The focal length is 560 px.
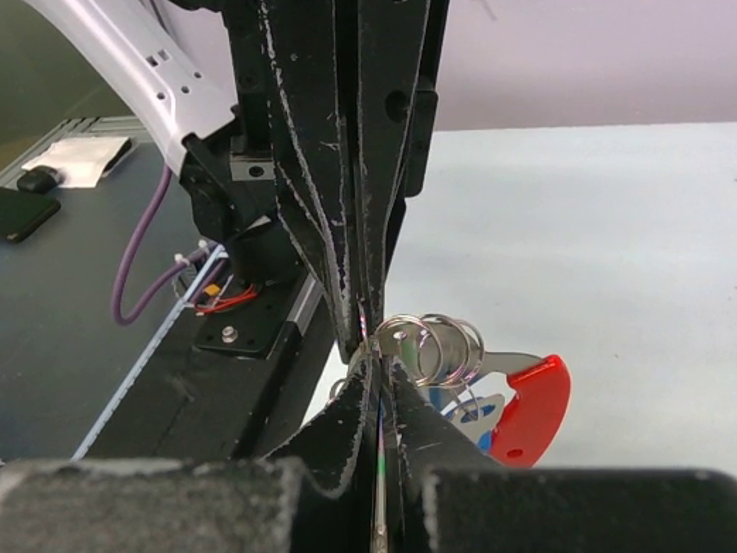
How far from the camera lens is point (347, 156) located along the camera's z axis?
17.8cm

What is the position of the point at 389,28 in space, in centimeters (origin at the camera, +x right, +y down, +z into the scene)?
(0.6, -7.2, 16.4)

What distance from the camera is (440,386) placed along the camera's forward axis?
0.569ft

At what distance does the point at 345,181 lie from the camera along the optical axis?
0.585 feet

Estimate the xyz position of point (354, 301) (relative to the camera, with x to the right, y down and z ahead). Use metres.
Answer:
(-0.004, 0.008, 0.179)

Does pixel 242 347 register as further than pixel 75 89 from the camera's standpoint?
No

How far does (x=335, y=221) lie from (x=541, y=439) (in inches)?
4.82

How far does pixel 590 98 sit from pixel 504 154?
0.137 meters

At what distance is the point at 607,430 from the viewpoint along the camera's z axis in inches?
13.81

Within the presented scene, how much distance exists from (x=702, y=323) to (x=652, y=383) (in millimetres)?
69

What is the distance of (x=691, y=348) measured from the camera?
0.382m

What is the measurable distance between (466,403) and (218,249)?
0.440 meters

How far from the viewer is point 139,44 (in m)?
0.417

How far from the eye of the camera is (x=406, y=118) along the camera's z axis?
177 millimetres

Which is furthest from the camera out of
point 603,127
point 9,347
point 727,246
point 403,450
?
point 603,127

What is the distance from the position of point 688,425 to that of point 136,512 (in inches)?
15.26

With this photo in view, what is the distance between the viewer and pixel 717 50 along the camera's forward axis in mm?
567

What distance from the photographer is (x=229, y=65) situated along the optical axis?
743 millimetres

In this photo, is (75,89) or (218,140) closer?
(218,140)

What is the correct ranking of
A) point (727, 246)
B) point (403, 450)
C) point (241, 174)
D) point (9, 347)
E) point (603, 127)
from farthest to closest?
point (603, 127), point (9, 347), point (727, 246), point (241, 174), point (403, 450)

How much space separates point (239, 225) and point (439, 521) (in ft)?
1.384

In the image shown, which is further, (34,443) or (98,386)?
(98,386)

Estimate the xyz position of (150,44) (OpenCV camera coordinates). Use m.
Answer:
(-0.162, -0.173, 0.422)
